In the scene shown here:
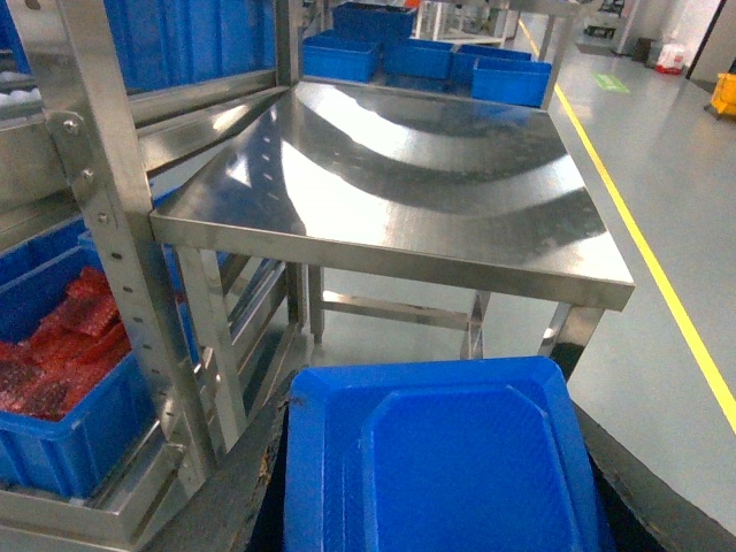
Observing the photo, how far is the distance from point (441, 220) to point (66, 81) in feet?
1.330

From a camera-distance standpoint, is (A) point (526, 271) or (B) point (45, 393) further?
(B) point (45, 393)

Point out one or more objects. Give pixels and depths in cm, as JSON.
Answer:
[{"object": "blue bin", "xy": [69, 427], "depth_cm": 62.1}, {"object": "low steel rack level", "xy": [109, 498], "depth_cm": 69.7}, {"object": "perforated rack post", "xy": [109, 220], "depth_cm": 49.3}]

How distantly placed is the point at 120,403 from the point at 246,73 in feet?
2.126

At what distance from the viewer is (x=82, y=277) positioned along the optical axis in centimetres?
101.4

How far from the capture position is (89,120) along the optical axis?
0.425m

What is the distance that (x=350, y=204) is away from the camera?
1.964 ft

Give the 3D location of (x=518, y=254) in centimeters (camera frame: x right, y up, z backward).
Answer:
(15.8, 3.8, -52.9)

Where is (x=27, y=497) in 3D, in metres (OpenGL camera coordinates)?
(-0.511, -0.306, -0.674)

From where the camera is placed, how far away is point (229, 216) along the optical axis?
542mm

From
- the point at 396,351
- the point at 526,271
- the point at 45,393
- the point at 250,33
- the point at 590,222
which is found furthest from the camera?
the point at 396,351

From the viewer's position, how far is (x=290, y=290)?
1.365m

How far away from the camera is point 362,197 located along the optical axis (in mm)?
618

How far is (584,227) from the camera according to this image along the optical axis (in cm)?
59.4

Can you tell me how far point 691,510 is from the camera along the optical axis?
0.206 feet

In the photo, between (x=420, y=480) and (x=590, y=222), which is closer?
(x=420, y=480)

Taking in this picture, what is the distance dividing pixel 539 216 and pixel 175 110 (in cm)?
52.0
